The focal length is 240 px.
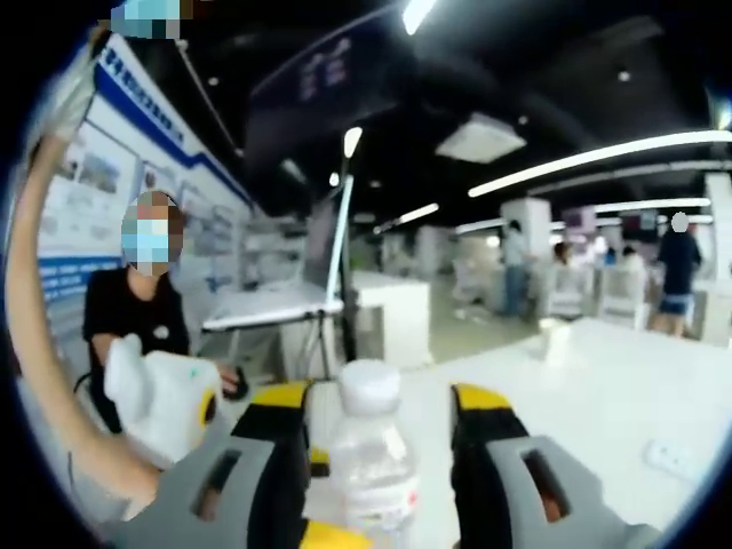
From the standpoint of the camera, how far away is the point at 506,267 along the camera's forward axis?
121.26 inches

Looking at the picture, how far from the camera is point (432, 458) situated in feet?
0.740

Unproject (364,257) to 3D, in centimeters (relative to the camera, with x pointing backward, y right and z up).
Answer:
(-457.7, -25.0, 40.0)

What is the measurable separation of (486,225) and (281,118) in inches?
177.08

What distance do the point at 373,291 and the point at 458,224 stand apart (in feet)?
10.745

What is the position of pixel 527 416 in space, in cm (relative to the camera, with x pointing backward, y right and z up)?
(-26.5, 22.2, -20.4)

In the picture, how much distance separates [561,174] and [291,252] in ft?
18.448

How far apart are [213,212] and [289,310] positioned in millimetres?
3222

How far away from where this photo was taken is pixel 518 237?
9.712 ft

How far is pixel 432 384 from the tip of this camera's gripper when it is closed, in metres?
0.330

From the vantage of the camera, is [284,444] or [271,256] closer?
[284,444]

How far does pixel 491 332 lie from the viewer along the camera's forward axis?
2.855 metres

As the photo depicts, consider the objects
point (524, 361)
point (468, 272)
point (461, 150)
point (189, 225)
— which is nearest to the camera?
point (524, 361)

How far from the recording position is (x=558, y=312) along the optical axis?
6.787 feet

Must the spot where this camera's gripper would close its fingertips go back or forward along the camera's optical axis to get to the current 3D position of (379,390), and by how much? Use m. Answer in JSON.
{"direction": "back", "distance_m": 0.021}

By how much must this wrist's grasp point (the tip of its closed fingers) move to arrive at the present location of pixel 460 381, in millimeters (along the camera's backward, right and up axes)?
(-284, 145, -138)

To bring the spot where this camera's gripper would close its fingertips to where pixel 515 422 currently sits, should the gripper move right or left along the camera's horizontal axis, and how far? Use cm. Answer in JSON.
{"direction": "right", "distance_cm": 3.6}

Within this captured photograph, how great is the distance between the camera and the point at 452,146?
9.212 feet

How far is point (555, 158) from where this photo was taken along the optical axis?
2730mm

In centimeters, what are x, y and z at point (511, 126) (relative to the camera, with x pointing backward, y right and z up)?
(-230.1, 171.8, 195.6)

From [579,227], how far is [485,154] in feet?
5.420

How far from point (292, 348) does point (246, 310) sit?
1.187 meters

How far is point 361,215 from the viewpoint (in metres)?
4.493

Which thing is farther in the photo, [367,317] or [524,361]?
[367,317]

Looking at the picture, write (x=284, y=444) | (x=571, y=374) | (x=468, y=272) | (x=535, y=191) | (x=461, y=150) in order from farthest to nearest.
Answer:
(x=535, y=191) > (x=468, y=272) > (x=461, y=150) > (x=571, y=374) > (x=284, y=444)

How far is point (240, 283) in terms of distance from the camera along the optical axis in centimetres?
366.5

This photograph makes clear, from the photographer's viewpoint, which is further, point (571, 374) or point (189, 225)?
point (189, 225)
